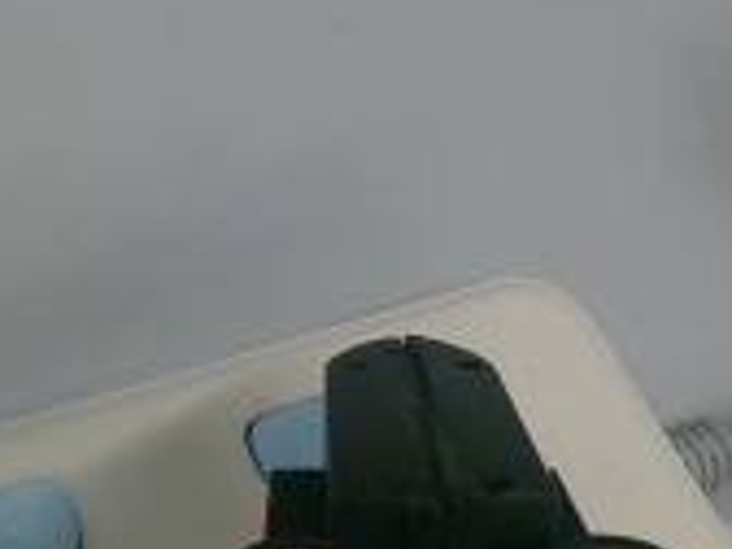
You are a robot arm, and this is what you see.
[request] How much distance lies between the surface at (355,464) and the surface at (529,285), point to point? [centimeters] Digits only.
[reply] 7.3
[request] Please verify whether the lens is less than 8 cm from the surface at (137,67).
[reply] no
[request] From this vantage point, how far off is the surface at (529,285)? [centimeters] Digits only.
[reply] 15.0
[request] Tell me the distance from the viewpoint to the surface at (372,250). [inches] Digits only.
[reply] 7.3
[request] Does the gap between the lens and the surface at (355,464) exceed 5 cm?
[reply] yes
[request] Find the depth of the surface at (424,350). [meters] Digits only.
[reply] 0.114
